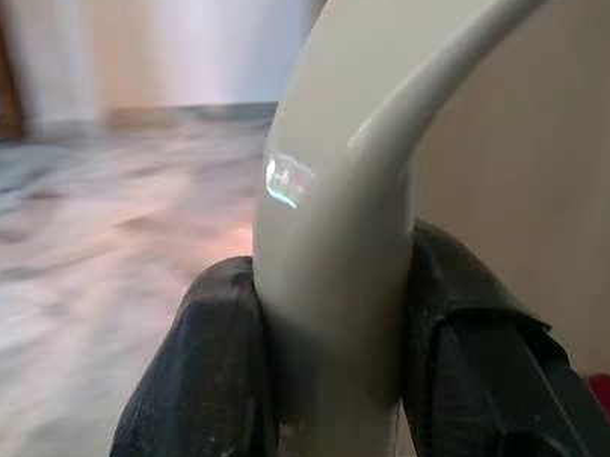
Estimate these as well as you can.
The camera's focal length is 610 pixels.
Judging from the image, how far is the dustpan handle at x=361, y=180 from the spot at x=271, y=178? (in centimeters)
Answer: 1.4 cm.
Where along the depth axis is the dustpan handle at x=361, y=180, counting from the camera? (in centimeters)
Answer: 6.5 cm.
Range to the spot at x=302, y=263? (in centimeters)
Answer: 7.0 cm.
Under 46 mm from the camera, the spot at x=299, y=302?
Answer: No.
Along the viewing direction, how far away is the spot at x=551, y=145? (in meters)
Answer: 0.766 m.
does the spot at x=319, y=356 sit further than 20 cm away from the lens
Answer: No.
